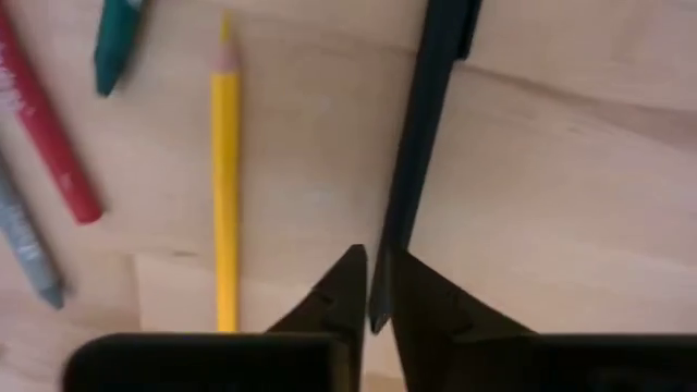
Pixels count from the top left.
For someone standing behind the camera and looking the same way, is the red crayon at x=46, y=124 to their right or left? Left.
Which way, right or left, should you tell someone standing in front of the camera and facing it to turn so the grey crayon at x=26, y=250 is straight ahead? Right.
